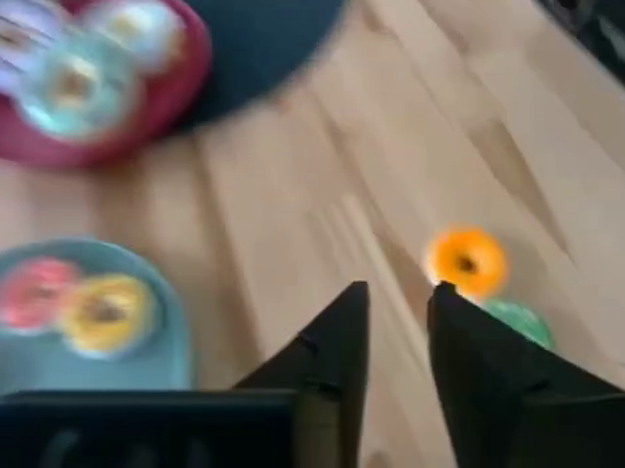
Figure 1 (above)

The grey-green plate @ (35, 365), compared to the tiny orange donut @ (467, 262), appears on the left side in the image.
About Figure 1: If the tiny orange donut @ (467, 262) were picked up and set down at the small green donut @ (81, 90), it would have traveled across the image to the left.
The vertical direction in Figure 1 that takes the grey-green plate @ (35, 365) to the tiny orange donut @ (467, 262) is up.
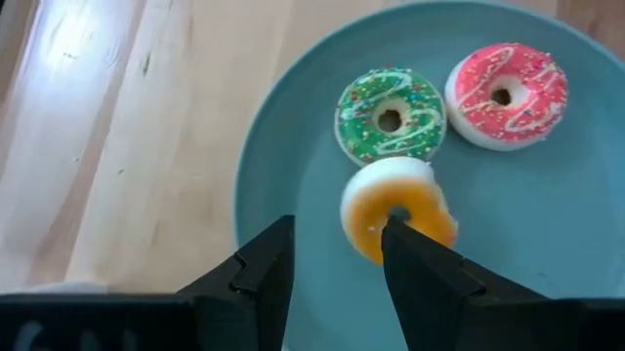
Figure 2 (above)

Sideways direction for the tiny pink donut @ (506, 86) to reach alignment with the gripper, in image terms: left.
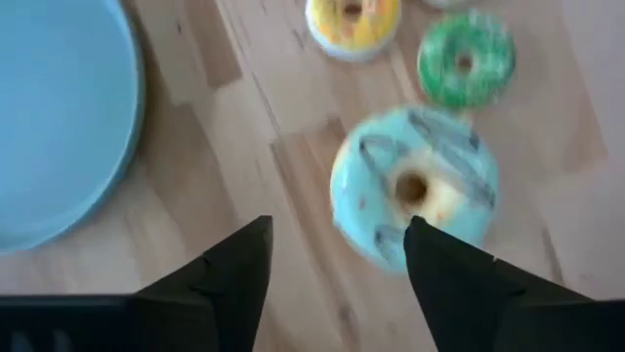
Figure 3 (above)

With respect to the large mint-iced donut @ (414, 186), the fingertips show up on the left side of the frame.
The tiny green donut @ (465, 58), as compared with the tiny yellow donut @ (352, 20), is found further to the right in the image.
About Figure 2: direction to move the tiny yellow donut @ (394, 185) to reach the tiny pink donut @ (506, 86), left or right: right
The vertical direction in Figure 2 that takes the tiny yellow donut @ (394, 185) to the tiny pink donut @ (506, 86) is up.
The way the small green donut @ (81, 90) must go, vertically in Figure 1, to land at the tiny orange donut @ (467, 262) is down.
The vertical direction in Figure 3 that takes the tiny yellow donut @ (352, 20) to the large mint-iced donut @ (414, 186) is down.
